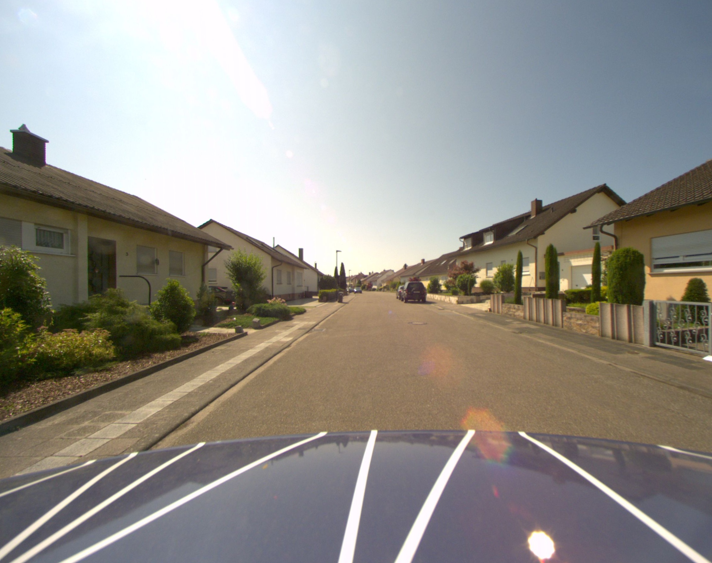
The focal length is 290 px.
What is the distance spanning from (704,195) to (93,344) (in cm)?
1589

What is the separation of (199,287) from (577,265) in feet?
76.5

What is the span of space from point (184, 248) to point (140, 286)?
126 inches

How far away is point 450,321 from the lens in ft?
38.7

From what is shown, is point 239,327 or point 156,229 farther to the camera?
point 156,229

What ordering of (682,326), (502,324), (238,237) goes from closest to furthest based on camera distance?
(682,326), (502,324), (238,237)

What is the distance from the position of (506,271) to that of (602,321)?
1448 cm

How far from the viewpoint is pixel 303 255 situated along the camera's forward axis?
2036 inches

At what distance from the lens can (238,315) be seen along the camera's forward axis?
1403 cm

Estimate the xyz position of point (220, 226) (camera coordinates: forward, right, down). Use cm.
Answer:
(2578, -1151, -473)

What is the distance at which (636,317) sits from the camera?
6.30 metres

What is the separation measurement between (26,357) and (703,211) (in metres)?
16.7

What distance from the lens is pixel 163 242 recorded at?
44.3 ft

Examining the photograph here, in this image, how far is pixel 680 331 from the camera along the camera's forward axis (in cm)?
625

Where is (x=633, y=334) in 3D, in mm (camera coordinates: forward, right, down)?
(6372, 6620, 1259)

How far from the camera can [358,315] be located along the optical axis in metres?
16.0

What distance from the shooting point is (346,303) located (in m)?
26.0

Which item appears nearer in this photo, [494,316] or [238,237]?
[494,316]

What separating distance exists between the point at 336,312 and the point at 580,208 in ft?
66.2

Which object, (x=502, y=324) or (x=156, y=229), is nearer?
(x=502, y=324)

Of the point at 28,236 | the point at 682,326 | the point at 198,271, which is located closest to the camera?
the point at 682,326

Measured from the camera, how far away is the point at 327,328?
11.4 metres

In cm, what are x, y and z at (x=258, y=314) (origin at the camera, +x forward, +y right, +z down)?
(1265, -412, 143)
